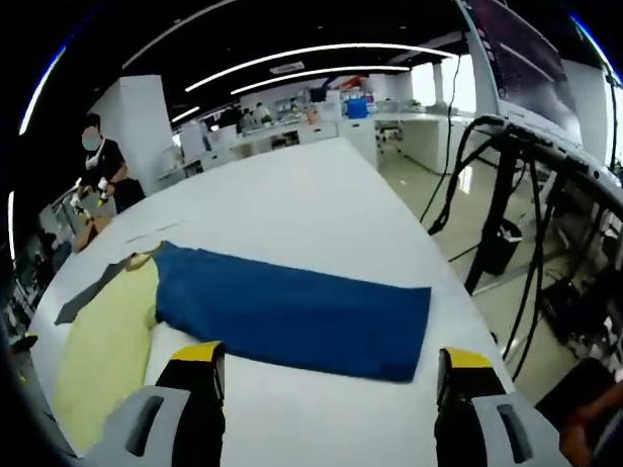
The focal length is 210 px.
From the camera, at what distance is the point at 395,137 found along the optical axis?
3637mm

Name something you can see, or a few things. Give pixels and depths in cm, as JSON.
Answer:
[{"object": "blue sleeve", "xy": [296, 314], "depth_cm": 17.4}]

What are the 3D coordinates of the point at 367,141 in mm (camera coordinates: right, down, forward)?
(586, -1008, 2110)

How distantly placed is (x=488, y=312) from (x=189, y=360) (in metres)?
1.184

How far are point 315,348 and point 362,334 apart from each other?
0.124ft

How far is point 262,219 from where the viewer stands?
0.330 m

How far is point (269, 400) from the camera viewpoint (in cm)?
11.5

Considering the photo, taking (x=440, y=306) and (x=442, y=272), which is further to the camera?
(x=442, y=272)

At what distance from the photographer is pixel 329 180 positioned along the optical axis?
1.353ft

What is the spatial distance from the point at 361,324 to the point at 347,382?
48 millimetres

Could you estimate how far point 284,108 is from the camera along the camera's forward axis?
5203 mm

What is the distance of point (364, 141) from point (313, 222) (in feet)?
7.022

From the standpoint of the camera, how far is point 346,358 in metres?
0.133

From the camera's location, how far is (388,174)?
8.217ft

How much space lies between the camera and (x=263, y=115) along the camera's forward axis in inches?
192.74

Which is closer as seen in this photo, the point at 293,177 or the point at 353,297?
the point at 353,297

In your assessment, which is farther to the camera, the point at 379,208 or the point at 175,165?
the point at 175,165

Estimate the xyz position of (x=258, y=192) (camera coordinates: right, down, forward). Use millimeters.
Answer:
(-113, -87, 442)
